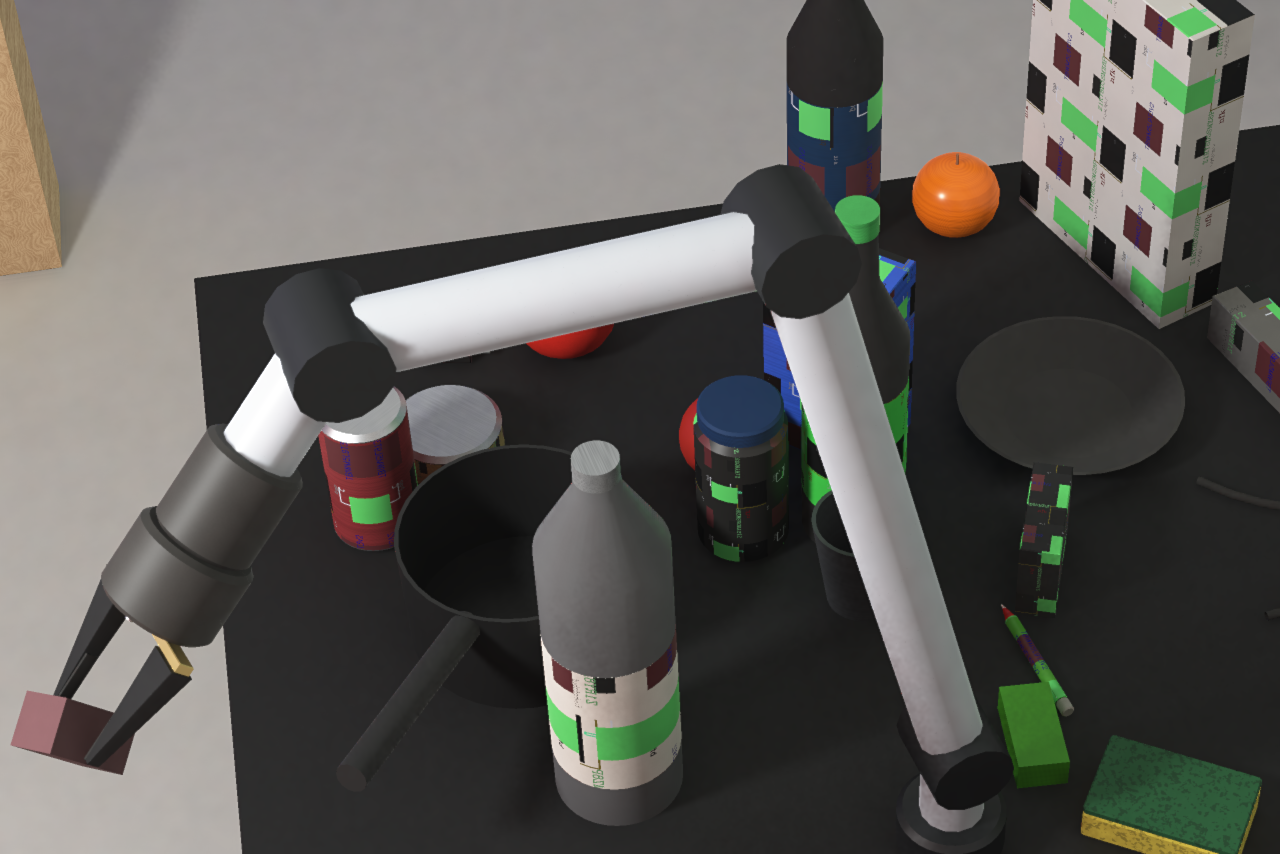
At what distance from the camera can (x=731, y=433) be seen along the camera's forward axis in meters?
2.004

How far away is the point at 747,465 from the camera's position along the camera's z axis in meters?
2.020

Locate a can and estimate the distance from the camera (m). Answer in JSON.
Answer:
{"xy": [369, 473], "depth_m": 2.059}

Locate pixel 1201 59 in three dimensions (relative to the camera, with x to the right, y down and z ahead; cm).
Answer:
(40.7, -26.7, 207.3)

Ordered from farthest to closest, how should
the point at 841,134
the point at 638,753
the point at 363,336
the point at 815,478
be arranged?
the point at 841,134, the point at 815,478, the point at 638,753, the point at 363,336

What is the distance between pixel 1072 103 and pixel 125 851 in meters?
1.189

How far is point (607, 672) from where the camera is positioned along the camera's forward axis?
182.0 centimetres

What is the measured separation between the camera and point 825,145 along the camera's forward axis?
7.411ft

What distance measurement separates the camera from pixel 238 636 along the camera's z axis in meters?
2.069

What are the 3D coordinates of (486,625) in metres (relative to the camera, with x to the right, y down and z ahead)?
(-0.105, 0.135, 1.946)

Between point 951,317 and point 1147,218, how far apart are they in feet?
0.578

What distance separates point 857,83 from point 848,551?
38.6cm

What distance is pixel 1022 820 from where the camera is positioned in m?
1.923

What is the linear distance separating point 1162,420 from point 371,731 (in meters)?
0.679

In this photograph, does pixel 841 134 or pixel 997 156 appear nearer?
pixel 841 134

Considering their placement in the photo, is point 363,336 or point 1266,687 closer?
point 363,336

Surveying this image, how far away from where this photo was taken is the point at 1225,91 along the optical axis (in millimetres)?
2111

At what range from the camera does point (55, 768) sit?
9.310 ft

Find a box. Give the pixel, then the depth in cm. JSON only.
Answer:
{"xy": [1043, 540], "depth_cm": 200.9}
